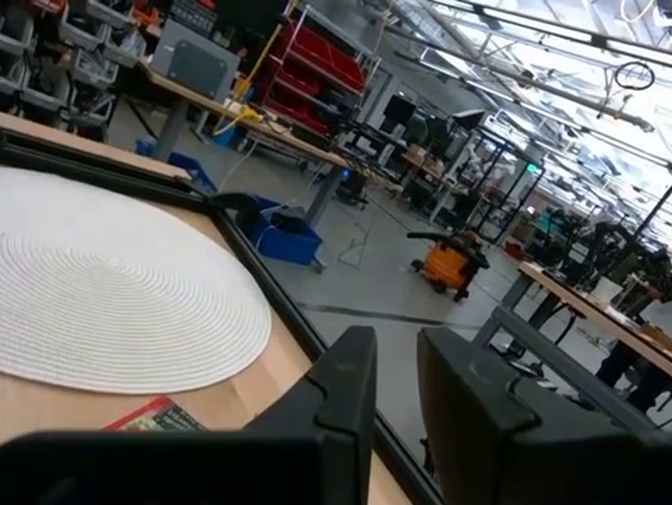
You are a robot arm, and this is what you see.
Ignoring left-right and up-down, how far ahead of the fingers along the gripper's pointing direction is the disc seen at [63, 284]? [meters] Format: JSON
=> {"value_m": 0.272}
